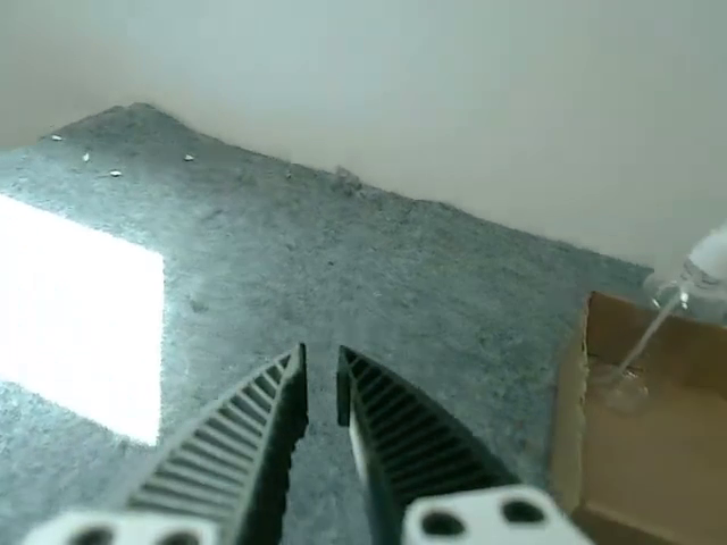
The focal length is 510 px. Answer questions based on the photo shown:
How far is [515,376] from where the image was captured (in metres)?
0.39

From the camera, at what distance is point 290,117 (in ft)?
1.89

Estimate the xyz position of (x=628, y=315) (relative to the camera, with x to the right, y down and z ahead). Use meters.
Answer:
(0.196, 0.029, 0.379)

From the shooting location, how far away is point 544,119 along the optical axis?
46.9 centimetres

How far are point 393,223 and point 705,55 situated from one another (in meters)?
0.29

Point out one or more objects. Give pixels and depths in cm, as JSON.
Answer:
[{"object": "pale wall", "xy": [454, 92], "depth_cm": 48.6}]

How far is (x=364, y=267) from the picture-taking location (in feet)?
1.51

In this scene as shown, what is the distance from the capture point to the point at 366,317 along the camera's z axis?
41.7 cm

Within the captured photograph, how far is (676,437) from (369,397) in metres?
0.34

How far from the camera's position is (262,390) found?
11.1 centimetres

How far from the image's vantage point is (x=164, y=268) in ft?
1.38

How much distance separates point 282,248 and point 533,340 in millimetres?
231

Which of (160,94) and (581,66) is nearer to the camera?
(581,66)

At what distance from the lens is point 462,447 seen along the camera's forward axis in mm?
92

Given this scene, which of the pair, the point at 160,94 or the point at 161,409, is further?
the point at 160,94

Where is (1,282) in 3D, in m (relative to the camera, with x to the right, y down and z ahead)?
(-0.278, 0.005, 0.395)

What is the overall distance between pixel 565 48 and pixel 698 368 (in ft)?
0.90
